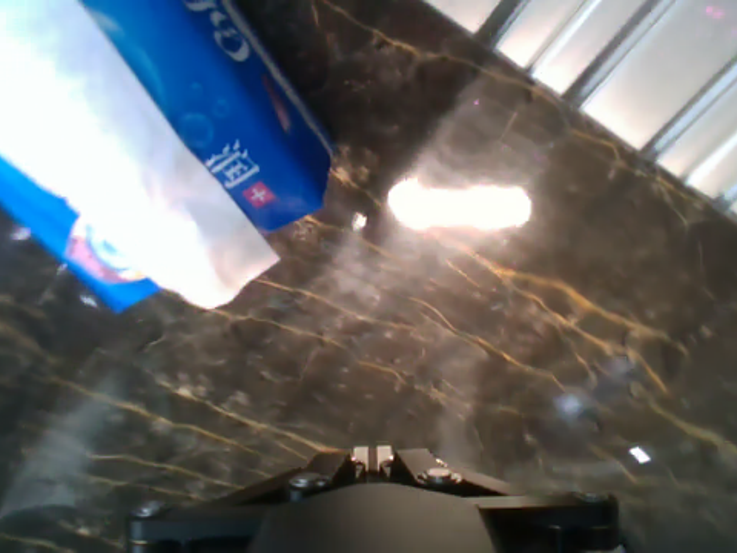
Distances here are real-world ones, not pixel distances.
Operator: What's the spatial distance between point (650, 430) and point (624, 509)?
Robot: It's about 2.8 in.
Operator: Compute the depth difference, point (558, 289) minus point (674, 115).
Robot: 1.9 in behind.
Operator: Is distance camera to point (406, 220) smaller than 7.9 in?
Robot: No.
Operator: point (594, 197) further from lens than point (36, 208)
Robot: Yes.
